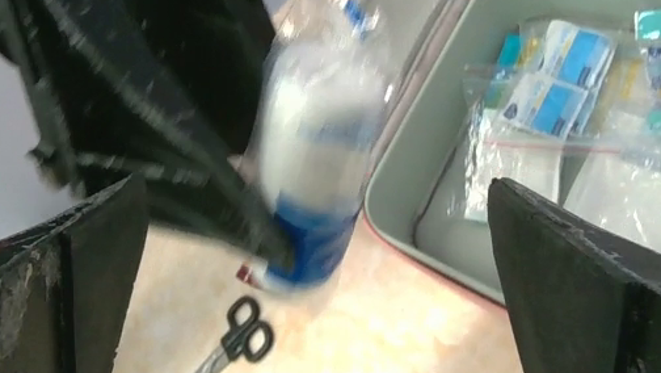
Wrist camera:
Right now, the medicine kit located at <607, 68> is 34.3 centimetres from the gripper tips.
Along the gripper's pointing direction, the scissors lies ahead of the fingertips by 8.8 centimetres.
To be in line with the scissors, the fingertips should slide 8.1 centimetres to the left.
